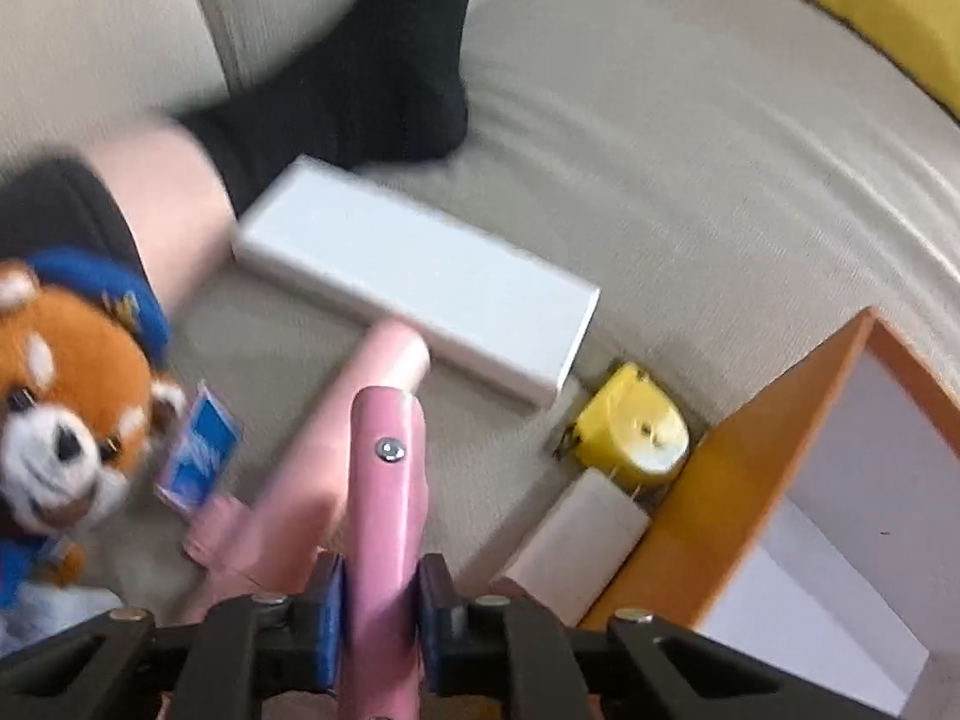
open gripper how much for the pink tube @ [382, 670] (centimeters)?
1.5 cm.
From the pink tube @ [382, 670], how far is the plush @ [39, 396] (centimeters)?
10.5 cm.
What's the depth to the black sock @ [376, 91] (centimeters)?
31.5 cm.
